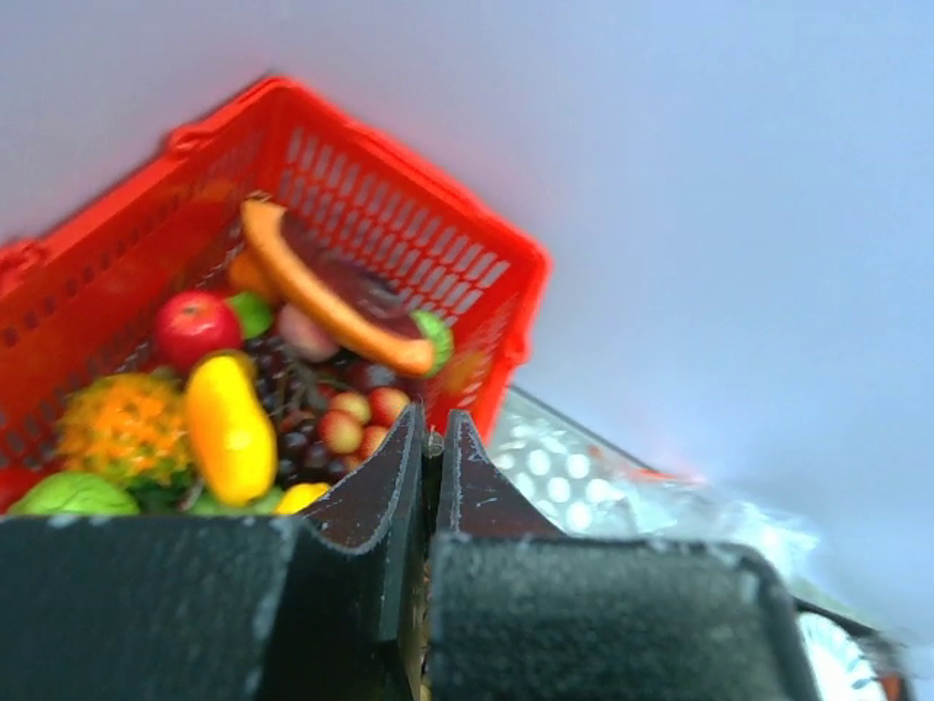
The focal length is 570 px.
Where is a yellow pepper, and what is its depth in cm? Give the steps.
Position in the image: (231, 431)
Edges: (204, 360), (254, 499)
Span in pixels = √((254 − 204)² + (499 − 360)²) = 148 px
Physical span ≈ 11.7 cm
Depth = focal length × physical span / span in pixels = 570 × 11.7 / 148 = 45.1 cm
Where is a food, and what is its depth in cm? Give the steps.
Position in the image: (196, 324)
Edges: (156, 346), (231, 310)
Span in pixels = √((231 − 156)² + (346 − 310)²) = 83 px
Physical span ≈ 7.1 cm
Depth = focal length × physical span / span in pixels = 570 × 7.1 / 83 = 48.8 cm
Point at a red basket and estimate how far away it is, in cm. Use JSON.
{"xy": [85, 285], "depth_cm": 39.6}
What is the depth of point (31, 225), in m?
0.335
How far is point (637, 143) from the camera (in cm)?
49.6
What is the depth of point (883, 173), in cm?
45.0
